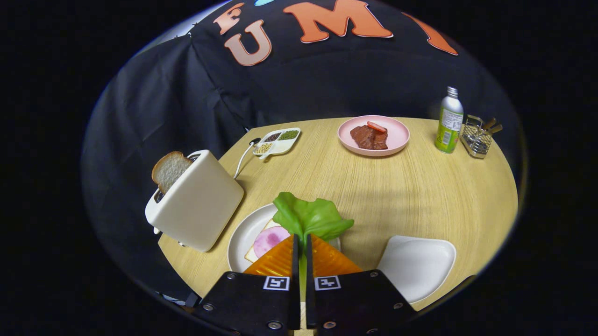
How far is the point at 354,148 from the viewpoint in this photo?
13.86 inches

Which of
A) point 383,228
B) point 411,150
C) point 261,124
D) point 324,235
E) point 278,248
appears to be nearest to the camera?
point 278,248

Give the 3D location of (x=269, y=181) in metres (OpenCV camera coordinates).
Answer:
(-0.092, 0.022, 0.399)

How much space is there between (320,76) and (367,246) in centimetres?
68.1

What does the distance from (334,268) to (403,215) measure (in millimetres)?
206

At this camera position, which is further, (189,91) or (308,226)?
(189,91)

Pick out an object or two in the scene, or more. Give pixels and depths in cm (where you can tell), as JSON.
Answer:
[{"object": "pink plate", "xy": [373, 136], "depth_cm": 35.7}, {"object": "wire holder", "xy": [477, 137]}, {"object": "leafy greens", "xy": [309, 218], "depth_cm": 15.9}, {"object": "white round plate", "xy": [243, 235], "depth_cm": 25.8}, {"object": "white tray", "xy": [417, 263]}, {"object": "cream toaster", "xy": [198, 201], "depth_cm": 24.4}]

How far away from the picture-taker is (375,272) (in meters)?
0.064

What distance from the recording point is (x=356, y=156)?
37.3 cm

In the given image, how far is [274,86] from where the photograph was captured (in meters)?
0.657

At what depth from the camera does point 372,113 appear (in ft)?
1.815

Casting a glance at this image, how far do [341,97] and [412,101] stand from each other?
0.303 metres

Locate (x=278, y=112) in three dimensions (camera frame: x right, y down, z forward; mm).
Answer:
(-146, -402, 803)

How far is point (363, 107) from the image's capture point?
1.806ft

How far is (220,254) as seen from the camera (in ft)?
0.835

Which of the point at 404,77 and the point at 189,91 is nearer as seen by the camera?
the point at 404,77

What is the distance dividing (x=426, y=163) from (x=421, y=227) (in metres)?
0.182

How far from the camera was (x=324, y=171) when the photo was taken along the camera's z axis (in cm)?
36.6
